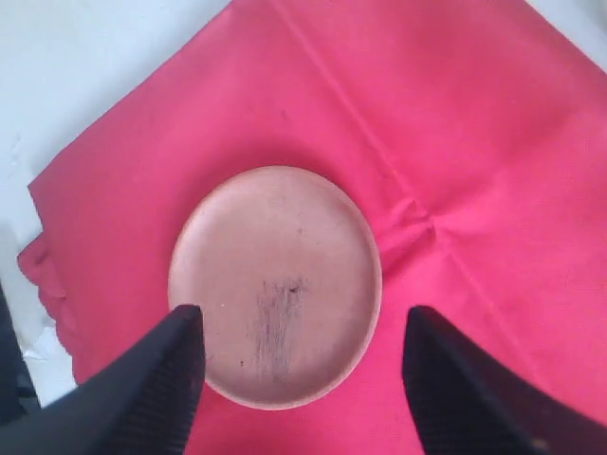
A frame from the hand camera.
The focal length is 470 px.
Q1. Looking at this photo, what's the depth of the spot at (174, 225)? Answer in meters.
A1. Around 0.347 m.

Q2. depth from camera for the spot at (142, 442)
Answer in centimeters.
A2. 7.8 cm from the camera.

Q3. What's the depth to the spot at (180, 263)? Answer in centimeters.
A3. Its depth is about 32.8 cm.

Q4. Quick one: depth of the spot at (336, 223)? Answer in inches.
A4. That's 11.6 in.

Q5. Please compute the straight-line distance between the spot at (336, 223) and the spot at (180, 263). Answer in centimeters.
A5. About 11.6 cm, straight-line.

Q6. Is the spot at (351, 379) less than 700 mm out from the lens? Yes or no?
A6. yes

